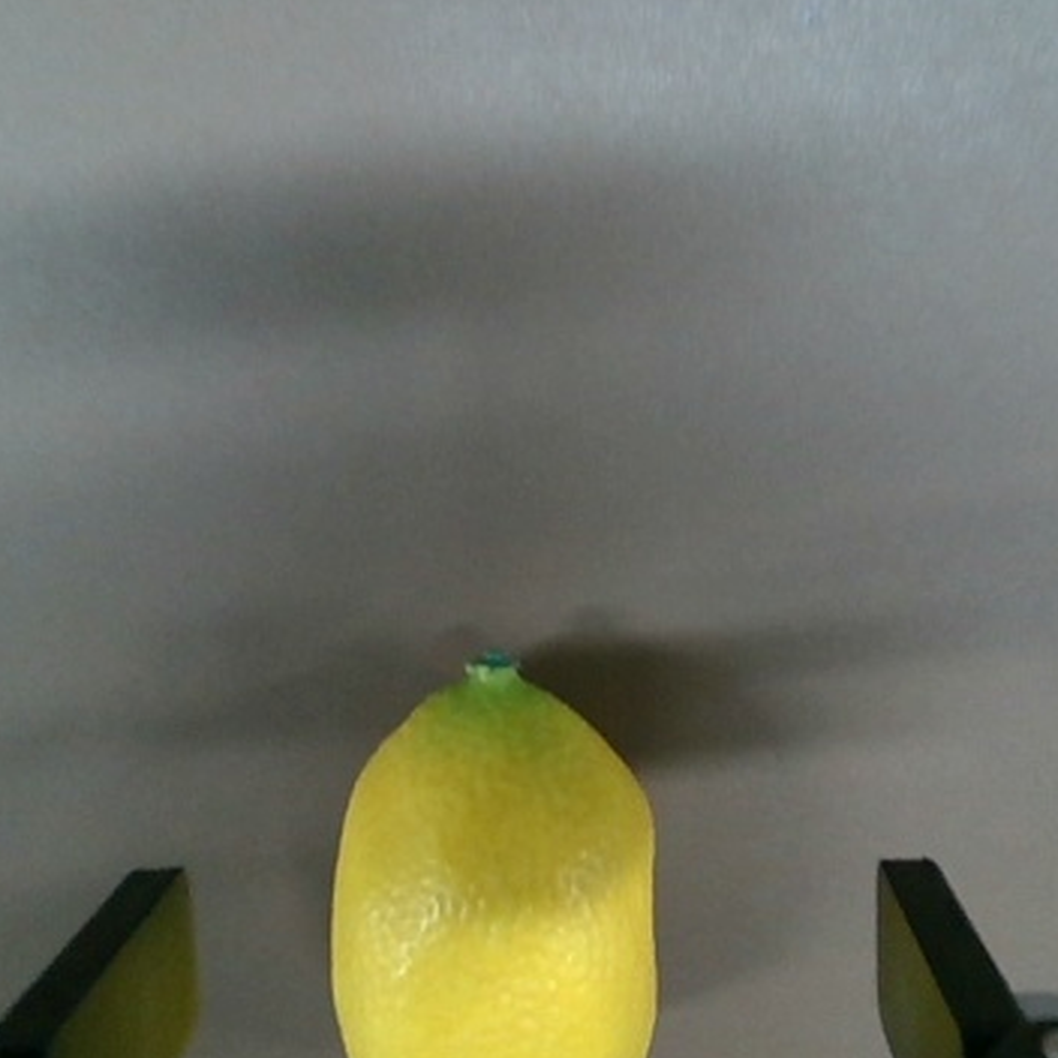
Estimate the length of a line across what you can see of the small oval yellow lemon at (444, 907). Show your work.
Real span ~ 5.6 cm
Edges: (331, 910), (652, 903)
Span in pixels = sqrt((652 - 331)**2 + (910 - 903)**2) = 321 px
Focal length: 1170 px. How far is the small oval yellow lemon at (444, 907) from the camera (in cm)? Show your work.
Distance from the camera = focal length * real span / span in pixels = 1170 * 5.6 / 321 = 20.4 cm
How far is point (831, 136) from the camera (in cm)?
20.8
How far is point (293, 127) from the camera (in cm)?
21.0
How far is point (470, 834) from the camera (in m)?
0.192
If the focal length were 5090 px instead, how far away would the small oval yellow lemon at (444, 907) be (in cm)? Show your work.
Distance from the camera = focal length * real span / span in pixels = 5090 * 5.6 / 321 = 88.8 cm
